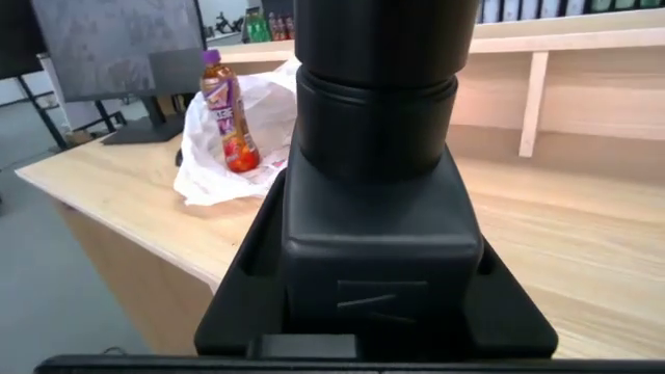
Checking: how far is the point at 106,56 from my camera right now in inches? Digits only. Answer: 37.3
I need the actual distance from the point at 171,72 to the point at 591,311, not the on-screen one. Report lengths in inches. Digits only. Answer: 39.0
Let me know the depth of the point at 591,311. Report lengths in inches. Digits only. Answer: 12.5
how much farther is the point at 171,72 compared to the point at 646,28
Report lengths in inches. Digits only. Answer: 20.2
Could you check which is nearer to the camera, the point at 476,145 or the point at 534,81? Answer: point at 534,81
